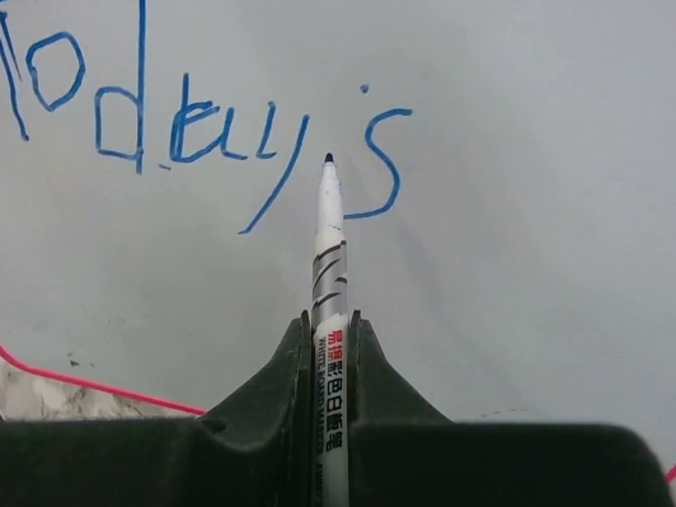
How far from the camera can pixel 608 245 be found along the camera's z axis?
0.209 metres

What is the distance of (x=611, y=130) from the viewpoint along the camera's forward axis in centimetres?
18.3

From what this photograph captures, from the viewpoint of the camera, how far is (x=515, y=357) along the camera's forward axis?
249 mm

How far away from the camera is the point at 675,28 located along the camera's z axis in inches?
6.38

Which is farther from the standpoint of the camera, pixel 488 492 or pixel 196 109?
pixel 196 109

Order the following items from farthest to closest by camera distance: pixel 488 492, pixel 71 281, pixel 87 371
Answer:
1. pixel 87 371
2. pixel 71 281
3. pixel 488 492

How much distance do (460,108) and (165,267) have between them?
0.159m

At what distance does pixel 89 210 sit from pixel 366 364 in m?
0.188

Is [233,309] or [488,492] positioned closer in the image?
[488,492]

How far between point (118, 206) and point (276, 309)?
0.089 metres

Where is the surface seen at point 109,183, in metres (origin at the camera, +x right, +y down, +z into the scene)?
(-0.103, -0.032, 0.230)

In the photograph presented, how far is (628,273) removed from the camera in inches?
8.46

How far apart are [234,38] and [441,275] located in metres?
0.131

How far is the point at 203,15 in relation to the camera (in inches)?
7.24

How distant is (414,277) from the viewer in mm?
232

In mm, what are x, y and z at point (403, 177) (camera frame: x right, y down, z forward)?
(27, -31, 206)

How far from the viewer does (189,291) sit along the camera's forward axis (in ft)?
0.846
